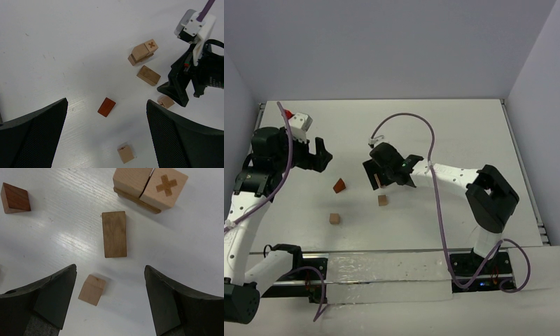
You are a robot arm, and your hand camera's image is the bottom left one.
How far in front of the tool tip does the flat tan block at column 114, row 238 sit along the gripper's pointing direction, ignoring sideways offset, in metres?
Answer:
0.046 m
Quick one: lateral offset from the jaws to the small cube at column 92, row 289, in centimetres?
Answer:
2.7 cm to the left
